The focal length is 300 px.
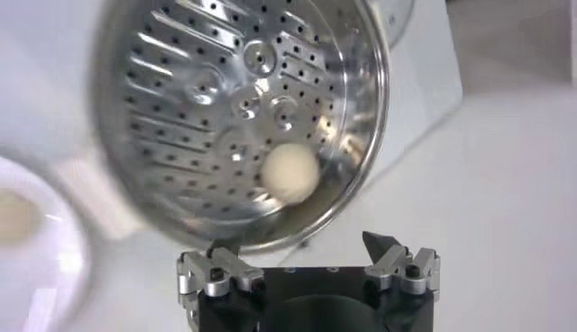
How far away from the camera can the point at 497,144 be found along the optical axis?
0.564 m

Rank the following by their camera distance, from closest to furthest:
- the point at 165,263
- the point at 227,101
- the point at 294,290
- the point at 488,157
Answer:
the point at 294,290 < the point at 227,101 < the point at 165,263 < the point at 488,157

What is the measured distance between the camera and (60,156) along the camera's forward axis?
387 millimetres

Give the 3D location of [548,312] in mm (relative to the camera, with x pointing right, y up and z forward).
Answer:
(284, -158, 329)

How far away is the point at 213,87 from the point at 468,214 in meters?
0.428

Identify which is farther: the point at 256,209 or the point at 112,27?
the point at 256,209

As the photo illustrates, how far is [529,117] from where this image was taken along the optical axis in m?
0.582

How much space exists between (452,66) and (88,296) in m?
0.817

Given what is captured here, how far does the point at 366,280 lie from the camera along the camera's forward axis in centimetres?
15.3

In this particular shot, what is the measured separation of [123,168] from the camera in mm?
267

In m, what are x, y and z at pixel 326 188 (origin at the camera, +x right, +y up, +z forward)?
(0.041, -0.022, 0.354)

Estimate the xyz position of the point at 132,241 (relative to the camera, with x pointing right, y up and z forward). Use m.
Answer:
(-0.242, -0.109, 0.452)

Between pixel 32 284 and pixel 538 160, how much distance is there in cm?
78.5

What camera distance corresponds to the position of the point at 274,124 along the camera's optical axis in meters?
0.358

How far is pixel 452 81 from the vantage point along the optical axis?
2.223ft

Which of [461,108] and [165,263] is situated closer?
[165,263]

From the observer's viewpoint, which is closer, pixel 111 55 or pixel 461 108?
pixel 111 55

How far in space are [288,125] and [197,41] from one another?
13.5cm

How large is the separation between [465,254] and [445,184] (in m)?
0.157

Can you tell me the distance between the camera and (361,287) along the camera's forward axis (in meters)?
0.149

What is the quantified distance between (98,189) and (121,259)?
10.00 inches

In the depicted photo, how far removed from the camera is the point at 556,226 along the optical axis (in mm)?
396

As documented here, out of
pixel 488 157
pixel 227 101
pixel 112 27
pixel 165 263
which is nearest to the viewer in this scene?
pixel 112 27
